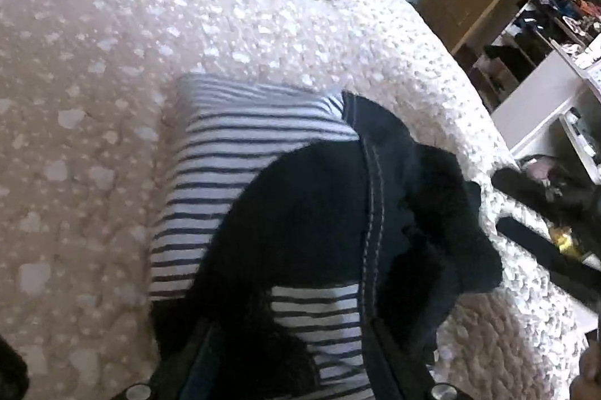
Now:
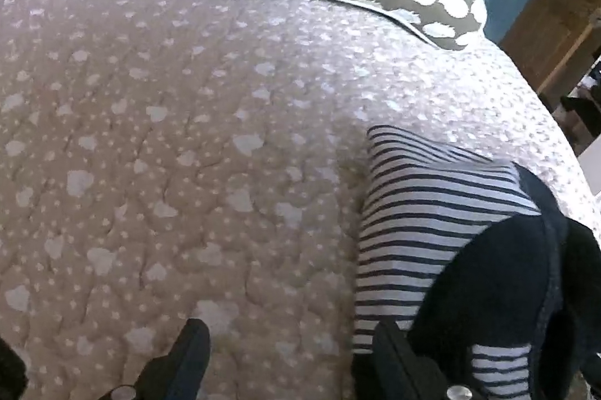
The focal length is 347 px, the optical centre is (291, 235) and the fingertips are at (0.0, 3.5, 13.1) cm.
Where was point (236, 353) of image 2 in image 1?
[48, 309]
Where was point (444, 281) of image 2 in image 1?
[230, 220]
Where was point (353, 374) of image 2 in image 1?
[153, 322]
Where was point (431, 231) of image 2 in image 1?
[213, 170]
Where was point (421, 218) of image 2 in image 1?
[203, 158]
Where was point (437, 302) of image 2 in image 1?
[224, 243]
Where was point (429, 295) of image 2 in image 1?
[216, 236]
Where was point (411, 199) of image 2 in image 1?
[194, 142]
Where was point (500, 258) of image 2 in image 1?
[296, 190]
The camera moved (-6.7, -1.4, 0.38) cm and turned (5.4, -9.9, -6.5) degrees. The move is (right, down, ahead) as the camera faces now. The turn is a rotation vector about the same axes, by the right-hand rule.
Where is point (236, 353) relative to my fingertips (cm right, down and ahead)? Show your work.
Same point in image 1: (48, 309)
Lens distortion: too large to triangulate
Depth by eye ≈ 13.4 cm
Right of the camera ≈ -2.3 cm
Down from the camera ≈ 4.8 cm
Offset = (right, down, depth) - fingertips = (-2.3, 4.8, 13.4) - (0.0, 3.5, 13.1) = (-2.3, 1.3, 0.3) cm
If I closed now, would that point be between the fingertips? maybe
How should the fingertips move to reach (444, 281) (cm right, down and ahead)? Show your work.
Same point in image 1: (230, 220)
Lens distortion: too large to triangulate
Depth by eye ≈ 14.0 cm
Right of the camera ≈ 6.7 cm
Down from the camera ≈ 2.0 cm
Offset = (right, down, depth) - fingertips = (6.7, 2.0, 14.0) - (0.0, 3.5, 13.1) = (6.7, -1.5, 0.9) cm
If I closed now, would that point be between the fingertips? no
